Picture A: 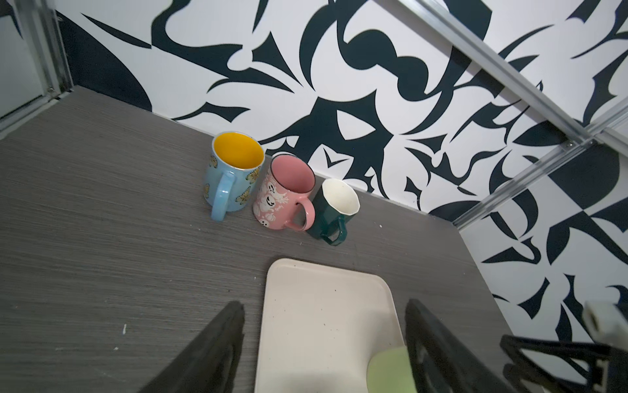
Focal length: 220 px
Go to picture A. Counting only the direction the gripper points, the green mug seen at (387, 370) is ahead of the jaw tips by 11.5 cm.
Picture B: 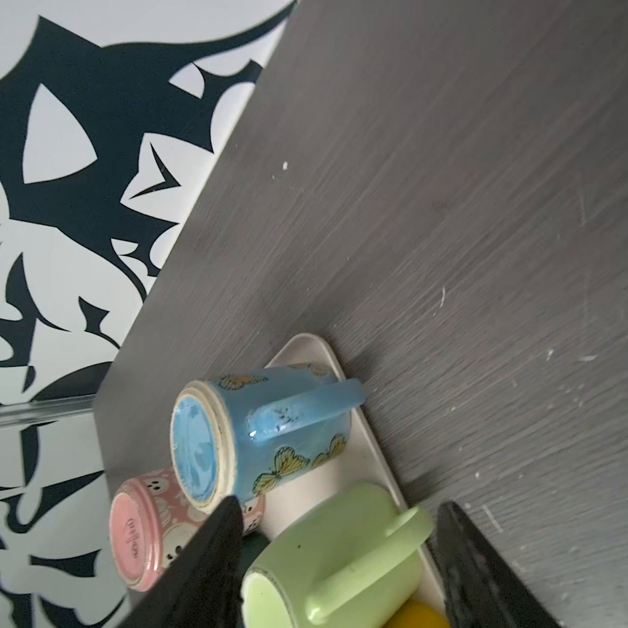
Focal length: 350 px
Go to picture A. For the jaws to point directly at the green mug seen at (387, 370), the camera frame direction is down.
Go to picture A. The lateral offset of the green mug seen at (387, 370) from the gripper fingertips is 9.9 cm right.
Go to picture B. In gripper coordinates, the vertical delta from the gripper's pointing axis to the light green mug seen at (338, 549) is 12.7 cm down.
